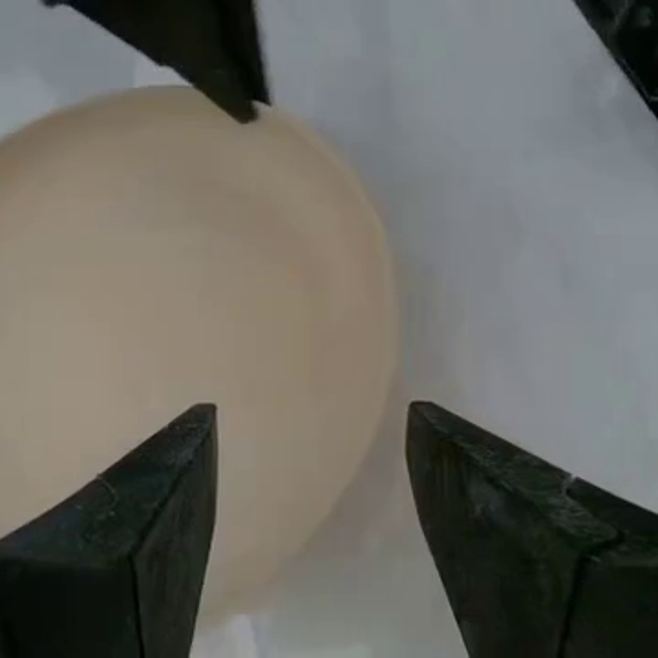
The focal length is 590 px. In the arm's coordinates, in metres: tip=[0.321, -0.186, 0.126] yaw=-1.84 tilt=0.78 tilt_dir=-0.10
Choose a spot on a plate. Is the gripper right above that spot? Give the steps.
Plate: pixel (110, 329)
Where the gripper would land: (345, 521)
Error right in the image: about -0.096 m
Error up in the image: about 0.080 m
Image right, in the arm's axes = (cos(yaw), sin(yaw)) = (cos(-1.84), sin(-1.84)) = (-0.266, -0.964)
Image up, in the arm's axes = (-sin(yaw), cos(yaw)) = (0.964, -0.266)
Move = error right * image right + error up * image up = -0.096 * (-0.266, -0.964) + 0.080 * (0.964, -0.266) = (0.103, 0.071) m
Target = tip + move = (0.321, -0.186) + (0.103, 0.071) = (0.424, -0.115) m
Length of the move = sqrt(0.103^2 + 0.071^2) = 0.125 m
Lined up (within 0.02 m)? 0.125 >= 0.02, so no
